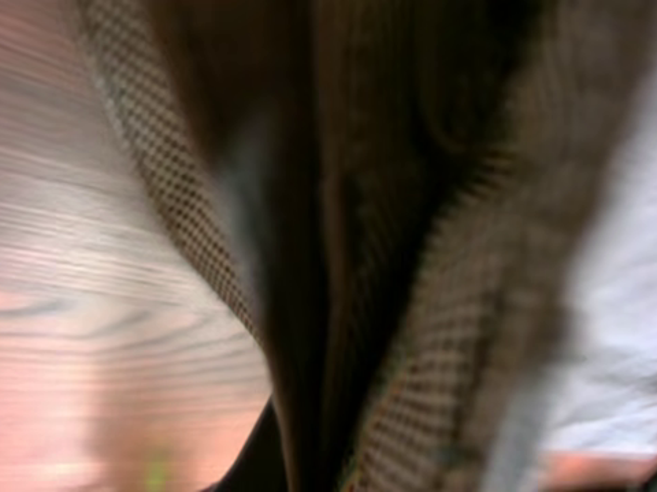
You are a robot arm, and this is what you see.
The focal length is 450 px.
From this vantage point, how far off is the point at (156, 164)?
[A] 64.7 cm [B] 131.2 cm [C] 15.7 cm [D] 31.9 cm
C

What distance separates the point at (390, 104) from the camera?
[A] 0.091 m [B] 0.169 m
B

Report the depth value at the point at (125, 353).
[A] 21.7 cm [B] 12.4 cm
A

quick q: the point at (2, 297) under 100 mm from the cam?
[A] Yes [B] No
B

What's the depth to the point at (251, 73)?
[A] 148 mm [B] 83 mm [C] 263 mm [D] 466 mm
A

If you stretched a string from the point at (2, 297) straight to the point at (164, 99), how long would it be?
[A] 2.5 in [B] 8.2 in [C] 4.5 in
C

